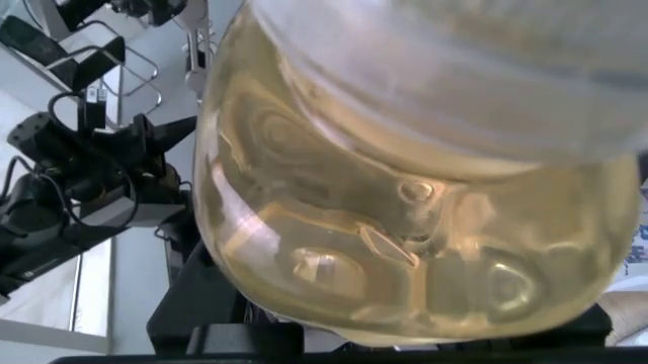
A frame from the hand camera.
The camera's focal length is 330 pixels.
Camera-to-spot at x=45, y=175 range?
Approx. 44.9 centimeters

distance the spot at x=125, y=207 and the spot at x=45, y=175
Approx. 11.1 centimeters

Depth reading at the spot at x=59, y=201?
Approx. 47.2 centimeters

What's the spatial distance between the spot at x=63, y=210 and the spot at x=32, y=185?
Approx. 5.1 centimeters

